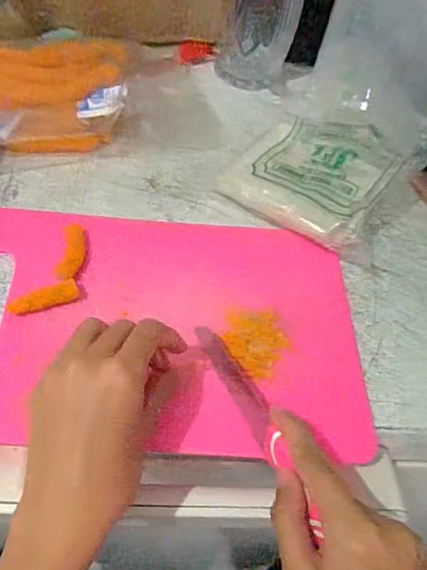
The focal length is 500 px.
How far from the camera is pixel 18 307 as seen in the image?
0.325 m

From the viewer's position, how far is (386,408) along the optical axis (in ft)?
1.078

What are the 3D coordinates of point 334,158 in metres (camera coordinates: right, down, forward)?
(0.092, -0.095, 0.424)

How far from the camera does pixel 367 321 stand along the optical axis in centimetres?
36.9

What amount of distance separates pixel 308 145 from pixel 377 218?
0.083 m

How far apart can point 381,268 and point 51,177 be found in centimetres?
27.6

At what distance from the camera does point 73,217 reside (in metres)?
0.386

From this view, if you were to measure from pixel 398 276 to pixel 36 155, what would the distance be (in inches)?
12.23

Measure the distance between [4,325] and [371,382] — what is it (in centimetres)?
24.6

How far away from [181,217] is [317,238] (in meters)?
0.108

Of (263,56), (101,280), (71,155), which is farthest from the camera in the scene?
(263,56)

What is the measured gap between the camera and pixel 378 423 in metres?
0.321

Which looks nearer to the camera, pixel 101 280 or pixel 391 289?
pixel 101 280

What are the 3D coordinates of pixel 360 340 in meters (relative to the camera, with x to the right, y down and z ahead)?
(0.100, 0.041, 0.357)

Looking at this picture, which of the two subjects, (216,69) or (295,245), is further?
(216,69)

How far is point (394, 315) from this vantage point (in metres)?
0.380

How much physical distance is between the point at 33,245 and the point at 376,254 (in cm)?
26.3

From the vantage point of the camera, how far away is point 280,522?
0.775 feet

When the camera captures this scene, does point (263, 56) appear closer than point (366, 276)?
No

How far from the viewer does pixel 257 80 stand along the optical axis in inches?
21.97

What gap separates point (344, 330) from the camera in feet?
1.190

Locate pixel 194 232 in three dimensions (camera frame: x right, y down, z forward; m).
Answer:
(-0.016, -0.039, 0.408)

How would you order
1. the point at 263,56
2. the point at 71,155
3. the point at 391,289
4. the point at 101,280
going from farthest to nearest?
the point at 263,56, the point at 71,155, the point at 391,289, the point at 101,280
